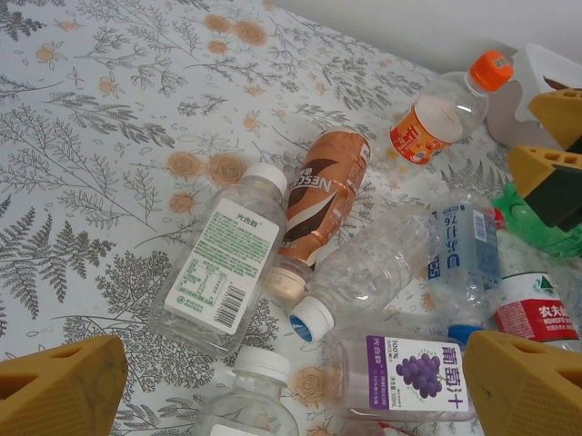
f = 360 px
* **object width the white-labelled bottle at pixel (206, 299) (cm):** 5.9
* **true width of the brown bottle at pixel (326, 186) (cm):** 5.0
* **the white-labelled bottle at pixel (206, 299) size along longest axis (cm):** 15.6
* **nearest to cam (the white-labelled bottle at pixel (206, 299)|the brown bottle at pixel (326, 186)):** white-labelled bottle
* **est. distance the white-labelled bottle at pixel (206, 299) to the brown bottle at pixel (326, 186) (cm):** 13.6
